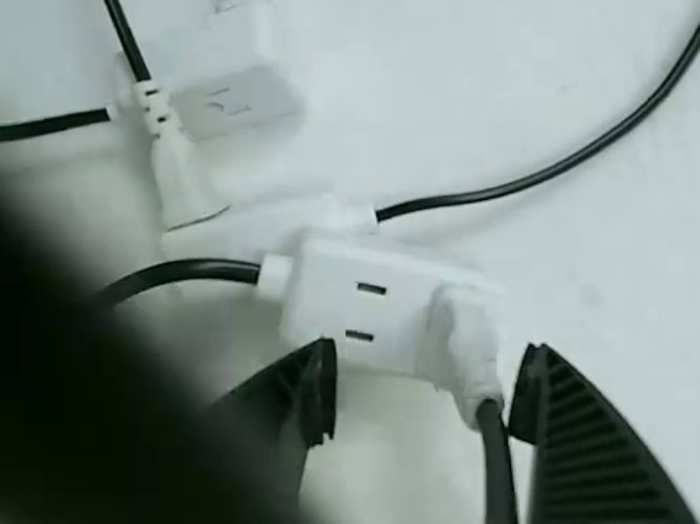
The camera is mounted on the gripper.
How far is the white plug at (464, 343) away from the surface at (398, 86)?
9.6 centimeters.
Between the white outlet socket at (369, 315) and the surface at (693, 289), how far is it?
8.7 centimeters.
In the actual world, the surface at (555, 441) is how far from the surface at (29, 35)?
22.2 centimeters.
From this vantage point, how far off is the surface at (310, 189)?
19.8 centimeters.
